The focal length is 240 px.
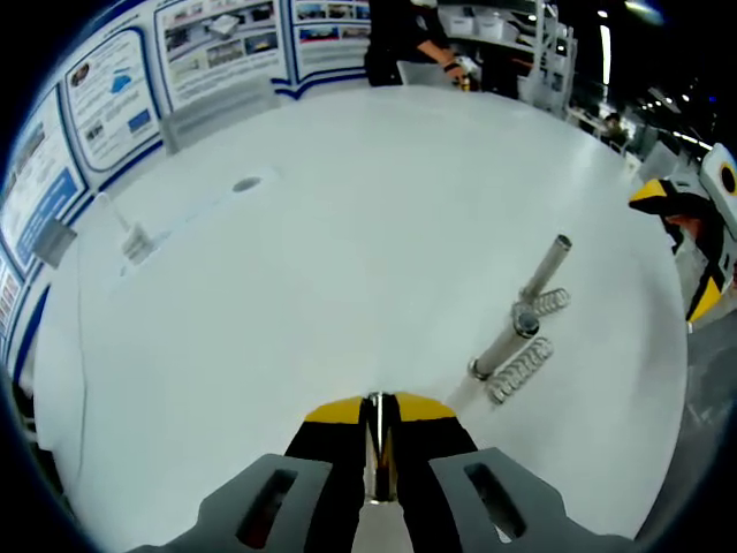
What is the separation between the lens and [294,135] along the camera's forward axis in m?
0.391

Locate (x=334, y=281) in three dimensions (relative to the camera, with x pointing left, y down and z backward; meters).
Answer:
(0.027, 0.000, -0.171)

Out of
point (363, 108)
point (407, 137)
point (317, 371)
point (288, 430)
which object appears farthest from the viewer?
point (363, 108)

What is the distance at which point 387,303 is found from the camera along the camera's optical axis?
15.9cm

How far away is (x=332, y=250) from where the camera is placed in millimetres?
190

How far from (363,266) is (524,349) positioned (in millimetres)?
127

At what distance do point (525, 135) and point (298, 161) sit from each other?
0.528 meters

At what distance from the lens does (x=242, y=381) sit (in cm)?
12.6

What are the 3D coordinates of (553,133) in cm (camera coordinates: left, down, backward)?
(-58.7, -48.4, -51.8)

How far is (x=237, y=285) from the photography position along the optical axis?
0.564 feet

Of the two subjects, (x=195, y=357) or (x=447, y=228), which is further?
(x=447, y=228)

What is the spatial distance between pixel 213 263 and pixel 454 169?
11.43 inches

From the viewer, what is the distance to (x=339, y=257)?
18.5 centimetres

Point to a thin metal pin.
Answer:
[375, 455]

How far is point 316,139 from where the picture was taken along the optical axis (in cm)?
36.0

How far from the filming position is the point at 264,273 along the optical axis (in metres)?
0.178

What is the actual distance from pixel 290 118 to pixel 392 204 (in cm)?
50.4

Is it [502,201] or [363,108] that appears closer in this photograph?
[502,201]
